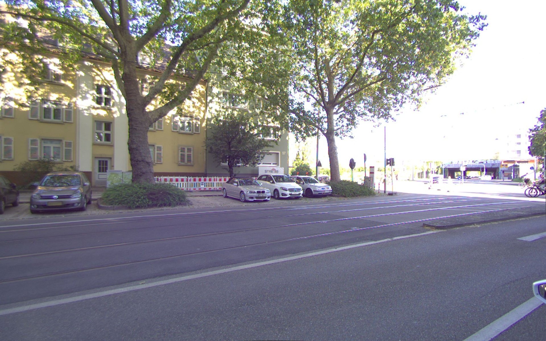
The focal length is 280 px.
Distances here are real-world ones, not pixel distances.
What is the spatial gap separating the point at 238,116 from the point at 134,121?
53.4 ft

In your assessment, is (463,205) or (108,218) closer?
(108,218)

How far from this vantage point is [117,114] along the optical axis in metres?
23.7

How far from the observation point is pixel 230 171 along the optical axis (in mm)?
26505

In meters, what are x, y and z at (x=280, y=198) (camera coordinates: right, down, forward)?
(0.31, 1.52, 16.93)

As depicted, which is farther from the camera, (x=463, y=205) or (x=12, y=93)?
(x=12, y=93)

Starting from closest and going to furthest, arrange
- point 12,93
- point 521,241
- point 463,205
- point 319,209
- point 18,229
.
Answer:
point 521,241 < point 18,229 < point 319,209 < point 463,205 < point 12,93

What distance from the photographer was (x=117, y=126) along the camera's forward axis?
23.7 m

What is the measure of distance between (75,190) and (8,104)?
15168 millimetres

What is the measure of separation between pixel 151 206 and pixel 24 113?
16.2 meters

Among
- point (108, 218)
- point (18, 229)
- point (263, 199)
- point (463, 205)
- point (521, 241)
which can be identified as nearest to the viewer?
point (521, 241)

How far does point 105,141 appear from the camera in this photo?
23241 mm

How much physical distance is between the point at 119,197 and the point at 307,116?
1246 centimetres

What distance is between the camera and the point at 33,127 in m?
20.9

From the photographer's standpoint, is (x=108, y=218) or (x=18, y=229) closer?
(x=18, y=229)

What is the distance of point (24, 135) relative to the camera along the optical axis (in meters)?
20.6

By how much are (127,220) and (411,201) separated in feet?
42.5

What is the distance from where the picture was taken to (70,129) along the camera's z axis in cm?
2212

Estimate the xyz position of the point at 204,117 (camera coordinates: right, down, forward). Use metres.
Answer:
(-7.04, -5.32, 27.95)

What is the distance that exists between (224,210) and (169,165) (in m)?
17.8

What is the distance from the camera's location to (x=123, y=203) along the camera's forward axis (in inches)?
487

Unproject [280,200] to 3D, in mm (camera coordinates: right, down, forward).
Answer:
(301, 1562, 16388)

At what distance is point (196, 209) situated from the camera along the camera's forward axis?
1097cm
